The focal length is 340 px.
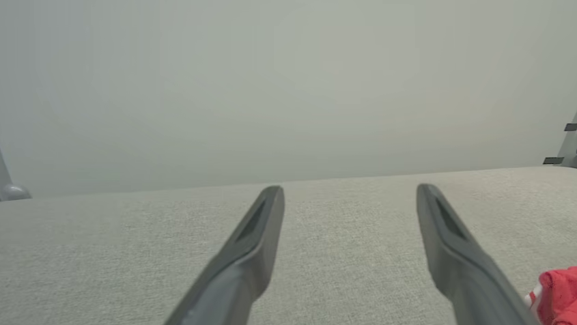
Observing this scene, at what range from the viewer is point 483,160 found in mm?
680

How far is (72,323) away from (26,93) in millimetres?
446

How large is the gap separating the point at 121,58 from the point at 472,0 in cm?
56.8

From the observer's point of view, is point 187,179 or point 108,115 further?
point 187,179

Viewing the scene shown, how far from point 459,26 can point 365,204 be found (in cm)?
39.5

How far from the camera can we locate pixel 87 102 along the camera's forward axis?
556mm

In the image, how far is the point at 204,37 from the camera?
528 mm

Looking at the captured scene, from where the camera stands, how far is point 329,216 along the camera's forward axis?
349 mm

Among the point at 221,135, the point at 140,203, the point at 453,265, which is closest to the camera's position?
the point at 453,265

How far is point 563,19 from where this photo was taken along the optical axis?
55.6 cm

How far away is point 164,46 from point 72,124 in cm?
19.5

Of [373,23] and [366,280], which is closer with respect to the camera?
[366,280]

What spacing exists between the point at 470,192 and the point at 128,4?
539mm

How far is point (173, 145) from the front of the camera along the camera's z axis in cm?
60.0

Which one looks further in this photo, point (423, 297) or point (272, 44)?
point (272, 44)

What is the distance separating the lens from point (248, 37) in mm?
533

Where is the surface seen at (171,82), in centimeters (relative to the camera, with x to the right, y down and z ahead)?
(-18.1, -12.4, 55.3)

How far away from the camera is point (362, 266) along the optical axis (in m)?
0.279

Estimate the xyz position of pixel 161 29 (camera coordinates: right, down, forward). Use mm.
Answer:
(-183, -195, 518)

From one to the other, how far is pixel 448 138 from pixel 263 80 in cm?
38.5

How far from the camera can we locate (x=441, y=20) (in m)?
0.542

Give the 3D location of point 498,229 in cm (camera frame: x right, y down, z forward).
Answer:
(22.8, 7.3, 33.3)

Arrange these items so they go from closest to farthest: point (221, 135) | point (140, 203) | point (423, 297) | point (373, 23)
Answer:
point (423, 297)
point (140, 203)
point (373, 23)
point (221, 135)
